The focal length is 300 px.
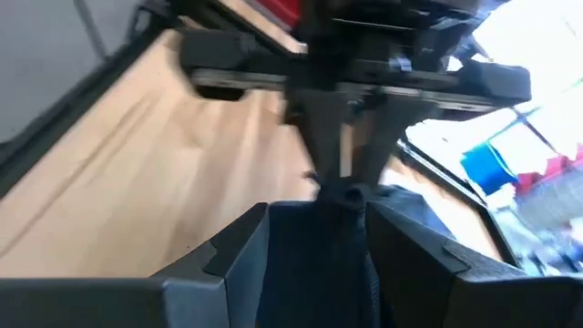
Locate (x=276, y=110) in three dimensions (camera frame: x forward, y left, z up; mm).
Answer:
(400, 21, 74)

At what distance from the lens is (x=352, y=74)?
142mm

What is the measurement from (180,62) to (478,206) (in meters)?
0.74

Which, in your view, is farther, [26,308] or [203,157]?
[203,157]

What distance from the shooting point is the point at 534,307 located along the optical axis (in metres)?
0.04

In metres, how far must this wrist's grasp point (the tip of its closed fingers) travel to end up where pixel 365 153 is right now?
0.05

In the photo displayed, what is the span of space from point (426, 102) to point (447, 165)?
23.88 inches

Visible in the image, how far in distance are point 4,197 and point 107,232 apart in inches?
2.20

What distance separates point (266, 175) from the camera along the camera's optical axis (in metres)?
0.31

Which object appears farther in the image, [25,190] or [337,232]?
[25,190]

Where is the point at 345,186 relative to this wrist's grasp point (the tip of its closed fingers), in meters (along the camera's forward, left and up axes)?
(0.032, -0.015, 0.009)

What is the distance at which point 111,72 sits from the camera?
0.872 ft

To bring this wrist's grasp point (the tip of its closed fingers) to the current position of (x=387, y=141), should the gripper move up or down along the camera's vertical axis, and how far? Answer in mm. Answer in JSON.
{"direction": "up", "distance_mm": 30}

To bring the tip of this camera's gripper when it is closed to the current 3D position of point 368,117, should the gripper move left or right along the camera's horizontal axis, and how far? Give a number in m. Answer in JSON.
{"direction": "right", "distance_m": 0.028}

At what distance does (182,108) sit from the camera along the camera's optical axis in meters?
0.29

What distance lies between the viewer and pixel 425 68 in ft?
0.49

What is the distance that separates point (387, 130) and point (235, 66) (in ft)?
0.26

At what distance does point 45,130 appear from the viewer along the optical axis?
20.0 cm

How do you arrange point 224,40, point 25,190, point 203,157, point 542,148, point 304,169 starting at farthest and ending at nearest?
1. point 542,148
2. point 304,169
3. point 203,157
4. point 25,190
5. point 224,40

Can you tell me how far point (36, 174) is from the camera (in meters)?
0.18

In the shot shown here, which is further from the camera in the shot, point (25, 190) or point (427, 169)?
point (427, 169)

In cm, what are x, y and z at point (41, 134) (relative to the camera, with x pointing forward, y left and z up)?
(19.6, 16.8, 2.1)

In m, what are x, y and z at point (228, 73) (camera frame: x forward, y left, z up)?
(0.144, 0.031, 0.045)

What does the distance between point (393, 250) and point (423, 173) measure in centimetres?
58.0

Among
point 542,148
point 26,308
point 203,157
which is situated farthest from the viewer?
point 542,148

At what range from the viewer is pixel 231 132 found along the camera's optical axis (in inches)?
12.48

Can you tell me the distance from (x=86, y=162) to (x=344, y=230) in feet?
0.61
